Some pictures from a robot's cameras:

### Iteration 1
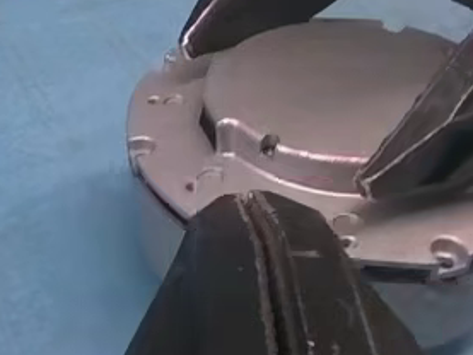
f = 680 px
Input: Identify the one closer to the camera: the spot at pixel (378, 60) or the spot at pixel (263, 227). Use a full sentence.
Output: Looking at the spot at pixel (378, 60) and the spot at pixel (263, 227), the camera sits closer to the spot at pixel (263, 227).
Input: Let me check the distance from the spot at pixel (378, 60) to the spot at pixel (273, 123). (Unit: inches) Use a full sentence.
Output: Taking depth into account, the spot at pixel (378, 60) and the spot at pixel (273, 123) are 1.3 inches apart.
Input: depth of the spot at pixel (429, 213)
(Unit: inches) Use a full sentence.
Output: The range from the camera to the spot at pixel (429, 213) is 5.1 inches.
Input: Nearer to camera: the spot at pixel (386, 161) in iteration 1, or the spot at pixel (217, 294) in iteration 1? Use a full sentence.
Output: Checking the spot at pixel (386, 161) in iteration 1 against the spot at pixel (217, 294) in iteration 1, the one with less depth is the spot at pixel (217, 294) in iteration 1.
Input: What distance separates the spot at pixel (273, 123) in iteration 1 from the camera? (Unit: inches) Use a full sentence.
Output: The estimated depth of the spot at pixel (273, 123) in iteration 1 from the camera is 5.5 inches.

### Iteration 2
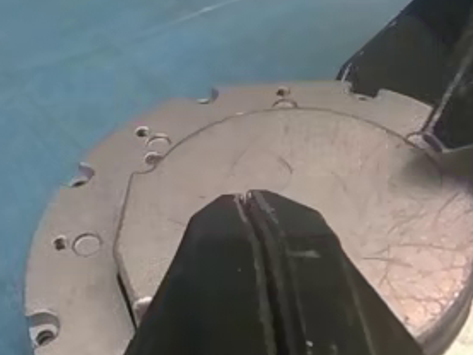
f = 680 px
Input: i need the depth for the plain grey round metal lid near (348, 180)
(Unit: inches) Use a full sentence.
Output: The camera sees the plain grey round metal lid near (348, 180) at a depth of 4.8 inches.
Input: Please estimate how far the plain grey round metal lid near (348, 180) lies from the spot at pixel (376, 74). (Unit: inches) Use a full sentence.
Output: The distance separating the plain grey round metal lid near (348, 180) and the spot at pixel (376, 74) is roughly 2.2 inches.

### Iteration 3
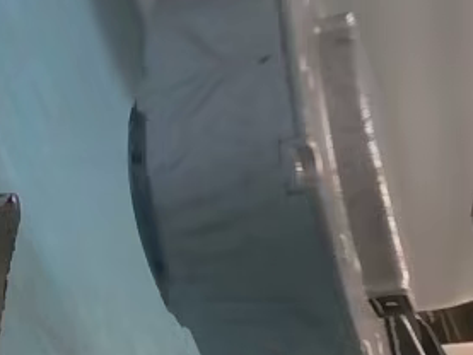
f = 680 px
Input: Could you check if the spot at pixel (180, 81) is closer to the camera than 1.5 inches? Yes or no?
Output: no
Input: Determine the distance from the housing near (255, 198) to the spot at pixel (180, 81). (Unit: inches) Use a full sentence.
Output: The straight-line distance between the housing near (255, 198) and the spot at pixel (180, 81) is 0.8 inches.
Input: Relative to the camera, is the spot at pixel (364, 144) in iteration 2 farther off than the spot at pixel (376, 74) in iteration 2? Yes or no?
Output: no
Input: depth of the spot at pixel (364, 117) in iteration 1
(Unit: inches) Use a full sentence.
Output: The depth of the spot at pixel (364, 117) in iteration 1 is 5.5 inches.
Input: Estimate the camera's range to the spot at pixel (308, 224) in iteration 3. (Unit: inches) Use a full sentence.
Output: The spot at pixel (308, 224) in iteration 3 appears at a camera distance of 3.3 inches.
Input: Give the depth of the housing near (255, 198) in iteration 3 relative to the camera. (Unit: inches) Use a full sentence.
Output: The range from the camera to the housing near (255, 198) in iteration 3 is 3.3 inches.
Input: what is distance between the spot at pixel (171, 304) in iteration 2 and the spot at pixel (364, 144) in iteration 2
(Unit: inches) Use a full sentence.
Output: Measured in 3D, the distance from the spot at pixel (171, 304) in iteration 2 to the spot at pixel (364, 144) in iteration 2 is 2.6 inches.
